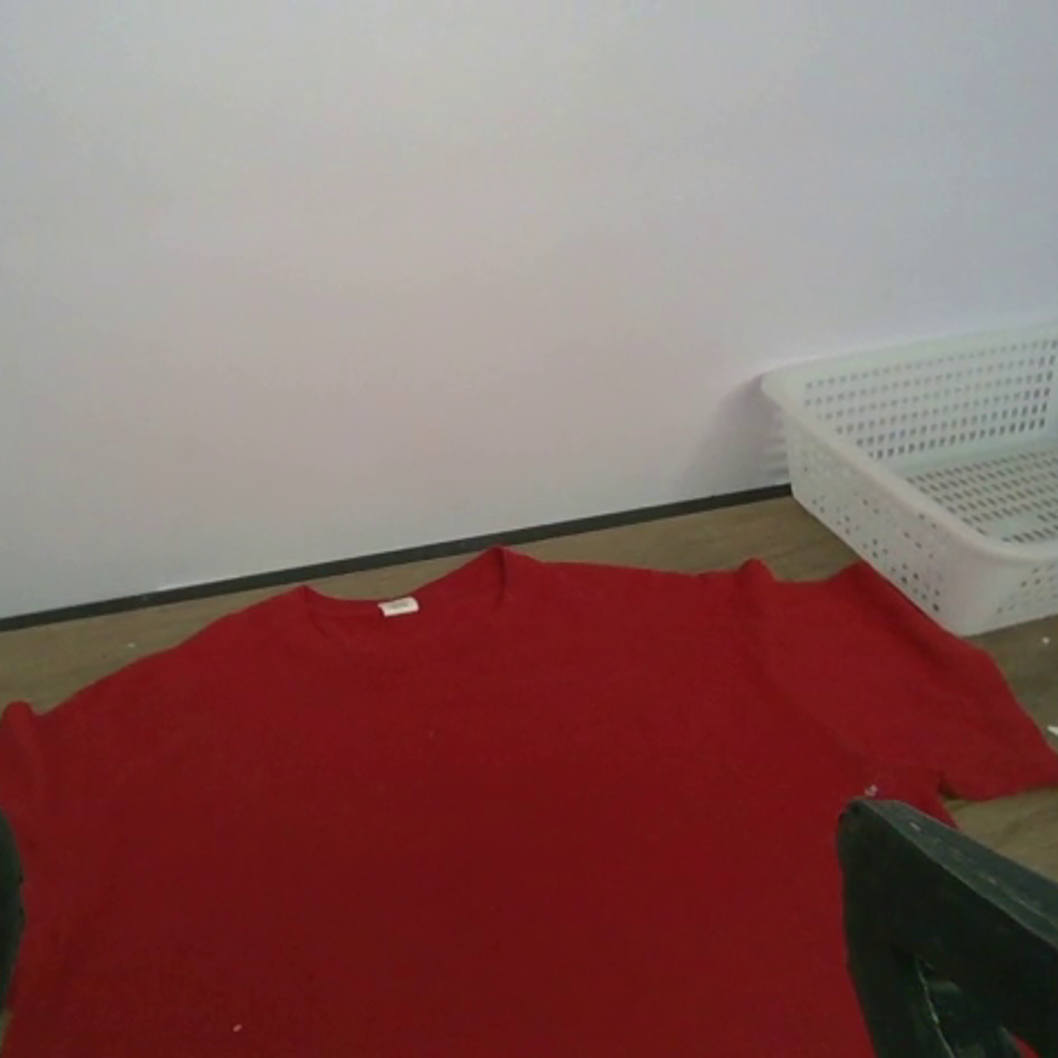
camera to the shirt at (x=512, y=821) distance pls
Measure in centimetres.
48.5 centimetres
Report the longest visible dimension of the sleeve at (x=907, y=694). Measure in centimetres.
21.9 centimetres
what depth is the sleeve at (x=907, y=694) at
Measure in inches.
21.5 inches
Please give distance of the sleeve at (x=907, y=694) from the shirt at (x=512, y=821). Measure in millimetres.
270 millimetres
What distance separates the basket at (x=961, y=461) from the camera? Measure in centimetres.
76.0 centimetres
